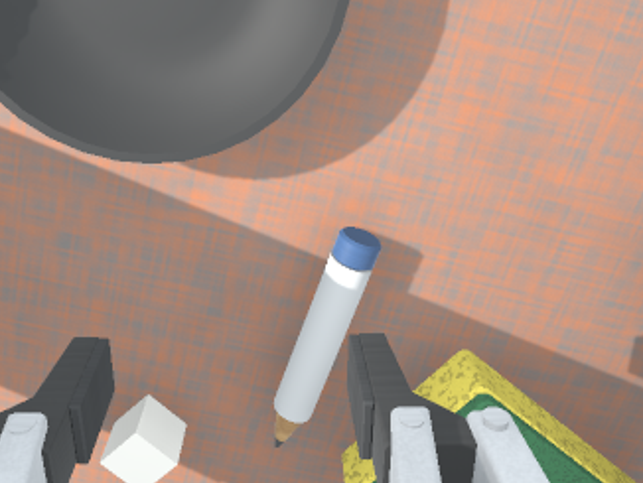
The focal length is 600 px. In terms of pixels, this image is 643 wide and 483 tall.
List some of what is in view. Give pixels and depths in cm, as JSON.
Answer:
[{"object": "marker", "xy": [324, 328], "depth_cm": 21.0}, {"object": "cube", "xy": [144, 444], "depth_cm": 22.2}]

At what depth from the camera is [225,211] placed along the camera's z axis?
0.673 feet

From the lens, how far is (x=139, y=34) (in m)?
0.174

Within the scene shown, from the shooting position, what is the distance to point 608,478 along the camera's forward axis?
0.786ft

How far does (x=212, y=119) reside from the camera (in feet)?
0.576

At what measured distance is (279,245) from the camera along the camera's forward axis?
8.34 inches

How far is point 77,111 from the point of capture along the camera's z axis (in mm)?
172
